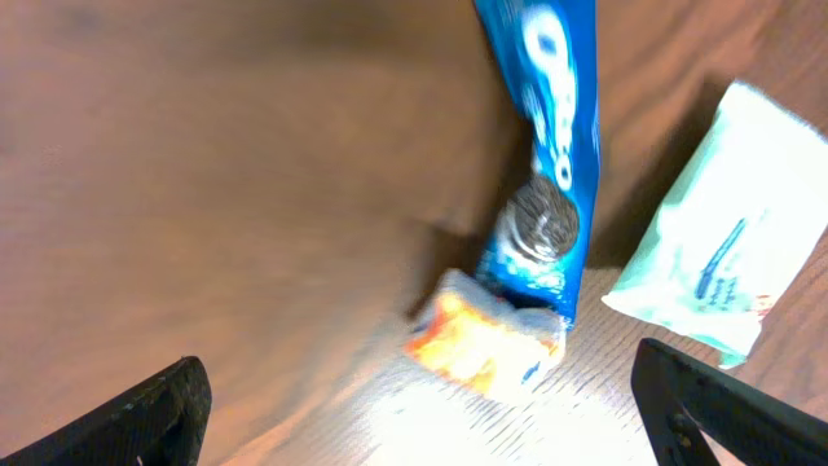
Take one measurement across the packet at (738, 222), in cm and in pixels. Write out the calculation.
Physical size: about 12.8 cm
Edges: (674, 331), (799, 121)
Size in the image = sqrt((799 - 674)^2 + (331 - 121)^2) = 244 px
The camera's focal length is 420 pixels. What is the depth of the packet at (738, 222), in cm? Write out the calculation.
Depth = focal length * physical size / size in the image = 420 * 12.8 / 244 = 22.0 cm
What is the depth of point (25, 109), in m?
0.248
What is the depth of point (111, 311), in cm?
25.9
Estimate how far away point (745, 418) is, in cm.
6.2
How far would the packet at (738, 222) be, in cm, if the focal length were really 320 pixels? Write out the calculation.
Depth = focal length * physical size / size in the image = 320 * 12.8 / 244 = 16.8 cm
